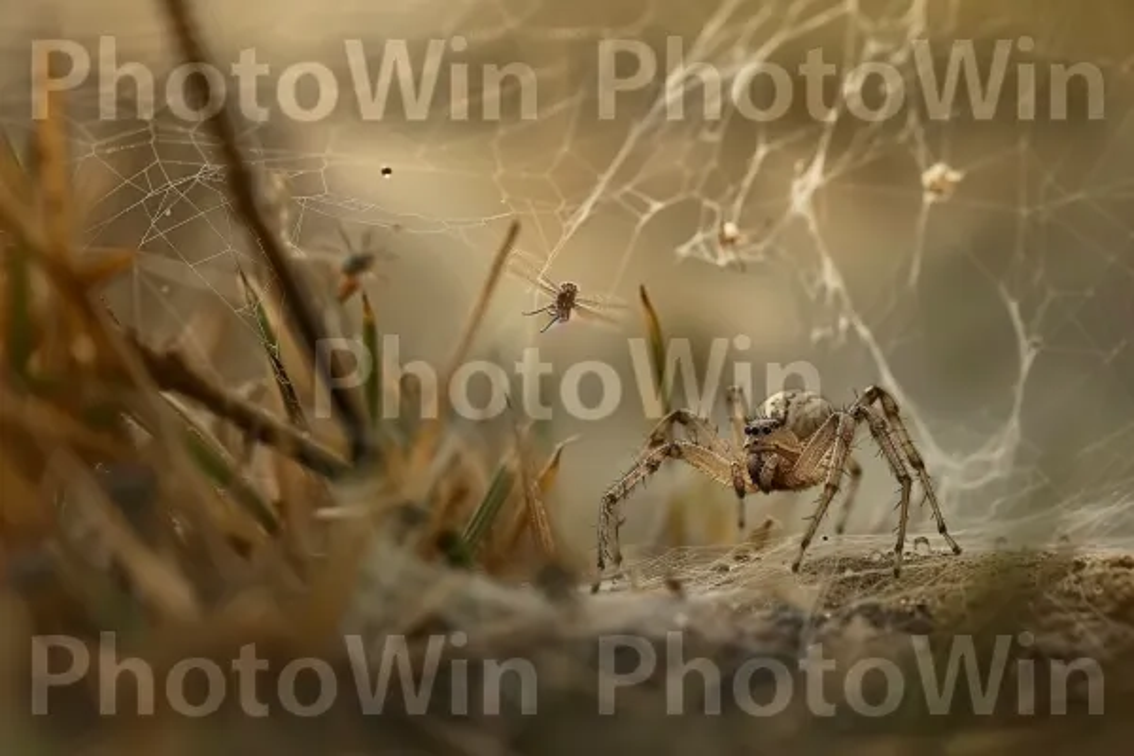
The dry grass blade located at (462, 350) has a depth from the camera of 5.4 inches.
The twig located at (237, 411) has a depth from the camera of 4.9 inches.
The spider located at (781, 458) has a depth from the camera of 6.6 inches.
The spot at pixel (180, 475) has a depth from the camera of 4.6 inches.
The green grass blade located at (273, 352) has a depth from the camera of 5.5 inches.
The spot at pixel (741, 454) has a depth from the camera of 6.7 inches.
